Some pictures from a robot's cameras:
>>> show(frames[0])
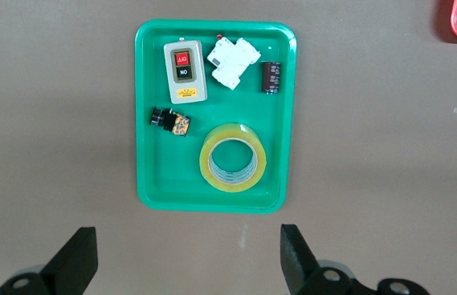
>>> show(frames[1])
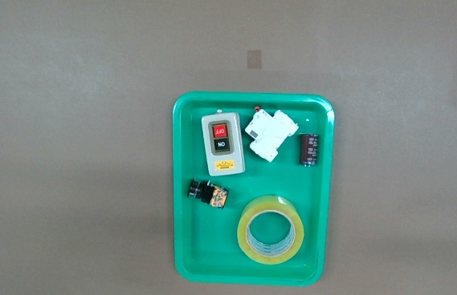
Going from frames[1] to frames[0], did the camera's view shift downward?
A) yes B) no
A
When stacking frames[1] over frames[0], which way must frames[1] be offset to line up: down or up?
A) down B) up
B
